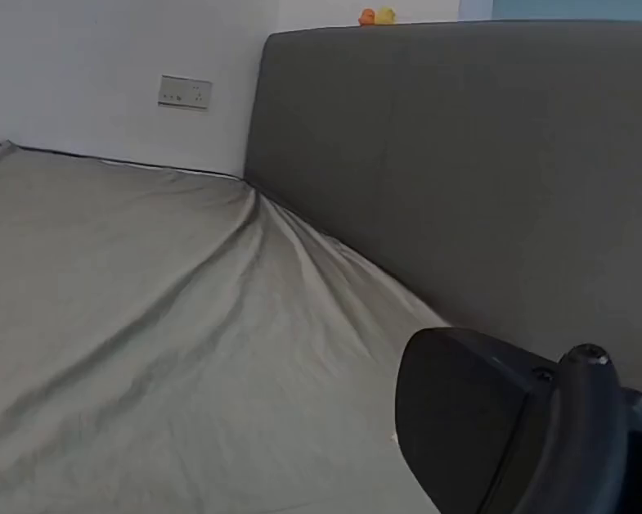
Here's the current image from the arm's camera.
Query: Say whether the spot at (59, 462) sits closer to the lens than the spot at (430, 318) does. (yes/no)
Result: yes
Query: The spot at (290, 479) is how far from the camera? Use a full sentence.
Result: From the viewpoint of this photo, the spot at (290, 479) is 425 millimeters away.
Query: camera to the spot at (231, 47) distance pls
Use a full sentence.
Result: Seen from the camera, the spot at (231, 47) lies at a depth of 1430 millimeters.
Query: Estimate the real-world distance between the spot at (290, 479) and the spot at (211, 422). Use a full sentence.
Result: The estimated distance from the spot at (211, 422) to the spot at (290, 479) is 100 millimeters.
